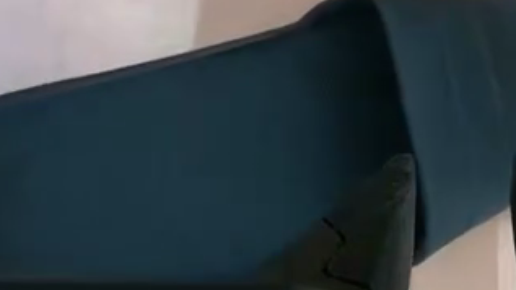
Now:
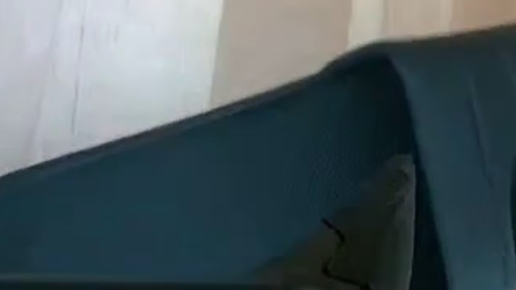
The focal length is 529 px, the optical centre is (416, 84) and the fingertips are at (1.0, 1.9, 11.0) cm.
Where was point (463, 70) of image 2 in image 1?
[438, 19]
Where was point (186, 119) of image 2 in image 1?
[172, 58]
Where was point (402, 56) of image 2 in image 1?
out of view
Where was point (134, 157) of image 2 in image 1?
[122, 88]
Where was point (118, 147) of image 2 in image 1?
[108, 75]
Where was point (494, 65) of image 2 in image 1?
[464, 20]
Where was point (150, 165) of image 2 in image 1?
[141, 92]
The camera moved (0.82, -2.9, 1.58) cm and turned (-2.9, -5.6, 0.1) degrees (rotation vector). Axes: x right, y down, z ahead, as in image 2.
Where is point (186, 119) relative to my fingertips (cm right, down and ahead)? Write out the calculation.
Same point in image 1: (172, 58)
Lens distortion: small
Corrected for the turn = (172, 58) rotated by (2.9, 5.6, -0.1) degrees = (231, 33)
Shift in y = 33 - 119 = -86 px
Pixels from centre = 33 - 84 = -51 px
Depth = (focal length * move down - pixels from centre * move ahead) / shift = (529 * (-2.9) - (-51) * 1.58) / (-86) = (-1534.1 - (-80.58)) / (-86) = -1453.52 / (-86) = 16.9 cm
Right of the camera = (x - centre x) * depth / focal length = (186 - 416) * 16.9 / 529 = -7.3 cm
Down from the camera = (y - centre y) * depth / focal length = (119 - 84) * 16.9 / 529 = 1.1 cm
Offset = (right, down, depth) - fingertips = (-7.3, 1.1, 16.9) - (1.0, 1.9, 11.0) = (-8.3, -0.8, 5.9) cm
Between the fingers? no
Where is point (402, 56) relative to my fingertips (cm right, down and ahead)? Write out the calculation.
Same point in image 1: out of view, so can't triangulate
Estimated depth ≈ 15.2 cm
Right of the camera = (x - centre x) * depth / focal length = (402 - 416) * 15.2 / 529 = -0.4 cm
Down from the camera = (y - centre y) * depth / focal length = (56 - 84) * 15.2 / 529 = -0.8 cm
Offset = (right, down, depth) - fingertips = (-0.4, -0.8, 15.2) - (1.0, 1.9, 11.0) = (-1.4, -2.7, 4.2) cm
Between the fingers? no
